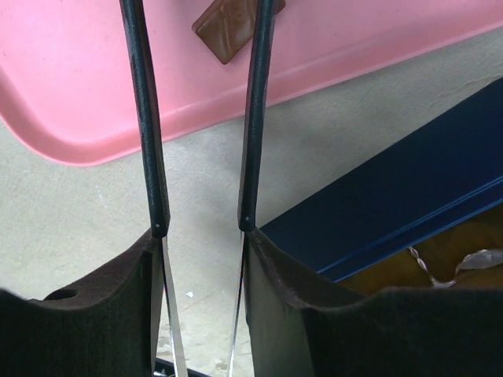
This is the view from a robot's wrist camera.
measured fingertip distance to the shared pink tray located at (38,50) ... 111 mm
